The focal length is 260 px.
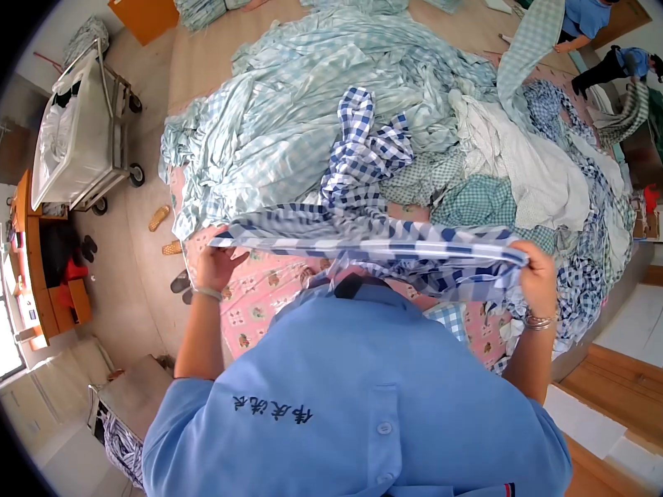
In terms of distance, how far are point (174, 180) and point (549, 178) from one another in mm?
2197

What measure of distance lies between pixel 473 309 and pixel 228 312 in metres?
1.443

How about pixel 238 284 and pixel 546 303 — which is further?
pixel 238 284

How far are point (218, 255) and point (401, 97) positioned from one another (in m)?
1.125

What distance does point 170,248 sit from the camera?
1.523 m

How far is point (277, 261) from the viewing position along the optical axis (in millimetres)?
1331

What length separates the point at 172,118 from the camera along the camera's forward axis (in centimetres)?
120.3

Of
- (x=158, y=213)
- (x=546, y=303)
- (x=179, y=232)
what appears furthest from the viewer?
(x=158, y=213)

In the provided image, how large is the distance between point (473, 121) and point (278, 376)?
1.510 m

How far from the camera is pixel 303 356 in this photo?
0.698 feet

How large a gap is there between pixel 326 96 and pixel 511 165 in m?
1.037

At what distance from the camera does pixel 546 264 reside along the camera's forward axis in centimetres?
24.5

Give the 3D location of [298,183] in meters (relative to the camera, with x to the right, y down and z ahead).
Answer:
(-0.157, -0.303, 1.166)

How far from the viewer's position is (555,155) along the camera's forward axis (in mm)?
998

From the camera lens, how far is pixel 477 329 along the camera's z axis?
1348mm

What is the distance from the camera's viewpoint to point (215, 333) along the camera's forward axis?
442mm

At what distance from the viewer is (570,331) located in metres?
1.007

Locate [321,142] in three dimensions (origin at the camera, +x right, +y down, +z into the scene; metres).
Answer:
(-0.054, -0.481, 1.088)

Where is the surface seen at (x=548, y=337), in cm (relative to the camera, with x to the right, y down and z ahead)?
(31.5, 13.4, 25.4)

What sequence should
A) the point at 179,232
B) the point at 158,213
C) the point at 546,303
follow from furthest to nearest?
1. the point at 158,213
2. the point at 179,232
3. the point at 546,303

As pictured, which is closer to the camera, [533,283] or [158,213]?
[533,283]

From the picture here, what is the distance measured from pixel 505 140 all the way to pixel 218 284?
1482 millimetres
